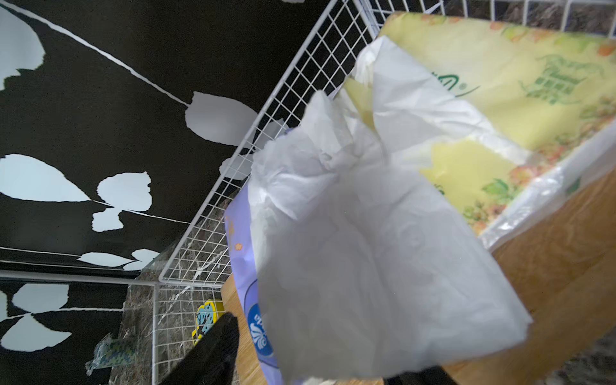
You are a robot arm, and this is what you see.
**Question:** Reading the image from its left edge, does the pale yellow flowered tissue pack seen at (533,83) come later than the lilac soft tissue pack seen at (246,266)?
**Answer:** yes

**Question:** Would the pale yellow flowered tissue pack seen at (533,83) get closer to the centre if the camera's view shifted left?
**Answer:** no

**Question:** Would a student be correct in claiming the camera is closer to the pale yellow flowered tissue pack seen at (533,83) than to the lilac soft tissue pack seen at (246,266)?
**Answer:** yes

